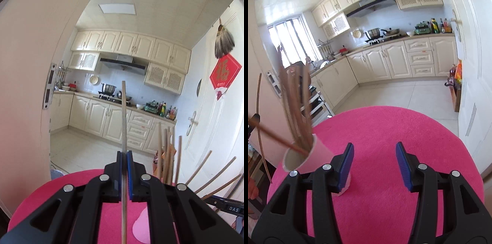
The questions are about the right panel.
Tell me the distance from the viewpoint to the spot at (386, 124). roughly 27.7 centimeters
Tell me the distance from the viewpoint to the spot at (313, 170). roughly 13.2 centimeters
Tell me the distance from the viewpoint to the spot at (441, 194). roughly 12.1 centimeters
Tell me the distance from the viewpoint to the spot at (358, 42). roughly 215.5 centimeters
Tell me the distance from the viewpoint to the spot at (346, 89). roughly 215.6 centimeters
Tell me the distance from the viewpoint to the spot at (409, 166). roughly 8.0 centimeters
